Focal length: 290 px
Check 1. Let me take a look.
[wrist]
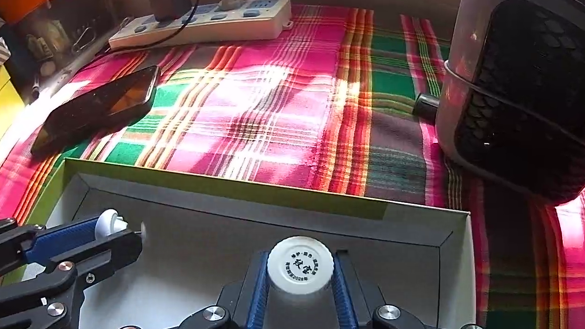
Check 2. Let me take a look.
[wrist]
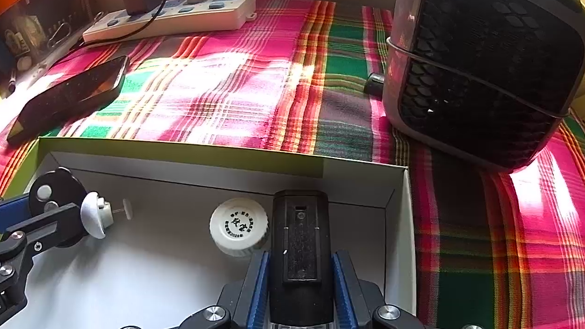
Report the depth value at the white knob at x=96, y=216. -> 0.122 m
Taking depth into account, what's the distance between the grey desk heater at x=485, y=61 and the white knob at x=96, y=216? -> 0.213 m
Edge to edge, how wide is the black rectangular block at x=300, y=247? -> 0.024 m
